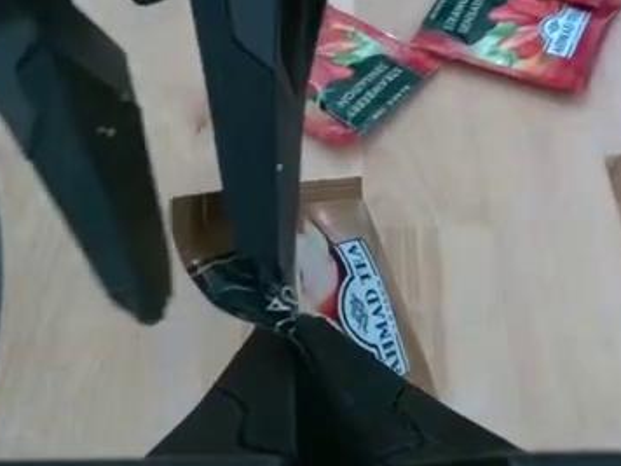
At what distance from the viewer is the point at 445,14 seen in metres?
0.275

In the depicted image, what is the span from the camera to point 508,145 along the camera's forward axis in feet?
0.803

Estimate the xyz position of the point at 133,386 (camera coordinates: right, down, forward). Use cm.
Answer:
(-6.5, 5.6, 20.1)

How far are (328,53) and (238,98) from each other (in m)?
0.193

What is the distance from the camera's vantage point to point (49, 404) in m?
0.198

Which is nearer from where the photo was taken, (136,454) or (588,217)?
(136,454)

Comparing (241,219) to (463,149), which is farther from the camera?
(463,149)

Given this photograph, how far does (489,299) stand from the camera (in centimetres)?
21.3

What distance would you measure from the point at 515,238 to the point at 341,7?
0.476 feet

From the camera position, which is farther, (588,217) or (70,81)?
(588,217)

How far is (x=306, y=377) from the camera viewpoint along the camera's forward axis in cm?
8.6

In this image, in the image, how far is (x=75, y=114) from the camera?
0.089m

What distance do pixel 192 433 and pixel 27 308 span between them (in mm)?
185

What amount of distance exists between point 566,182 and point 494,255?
4.4 centimetres

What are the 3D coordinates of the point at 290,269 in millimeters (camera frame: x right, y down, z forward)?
(-4, 7, 102)

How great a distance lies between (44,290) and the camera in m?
0.219

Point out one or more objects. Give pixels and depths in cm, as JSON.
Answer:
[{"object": "sachet", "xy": [360, 306], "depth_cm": 11.7}]

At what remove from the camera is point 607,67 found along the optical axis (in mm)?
262
